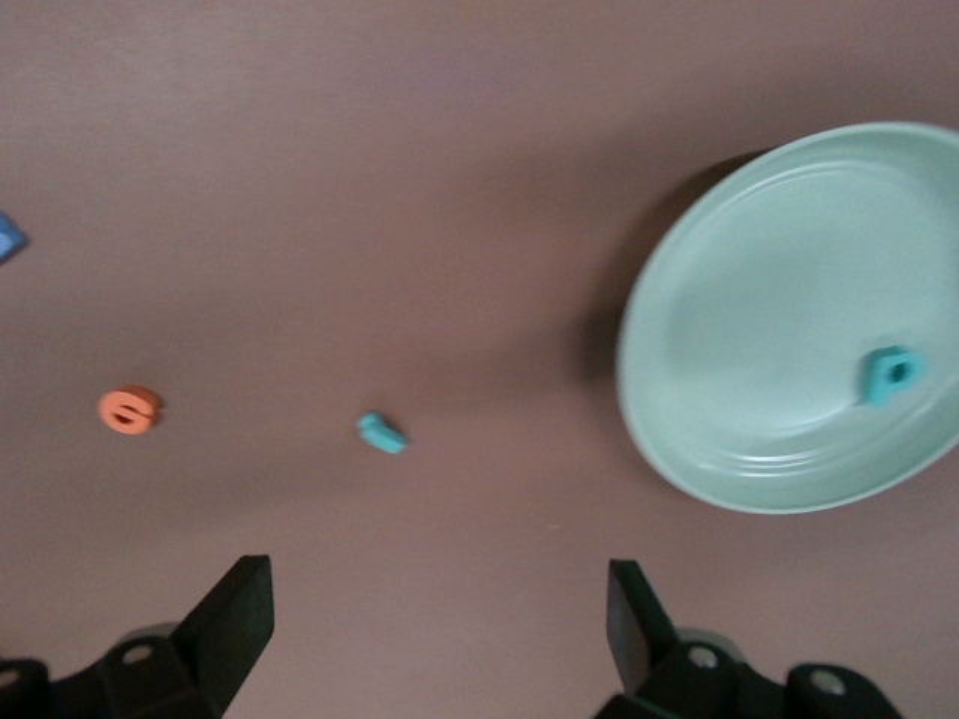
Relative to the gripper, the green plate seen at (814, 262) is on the right.
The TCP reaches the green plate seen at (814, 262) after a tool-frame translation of 6.8 inches right, 3.7 inches up and 4.9 inches forward.
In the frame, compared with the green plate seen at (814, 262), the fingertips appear lower.
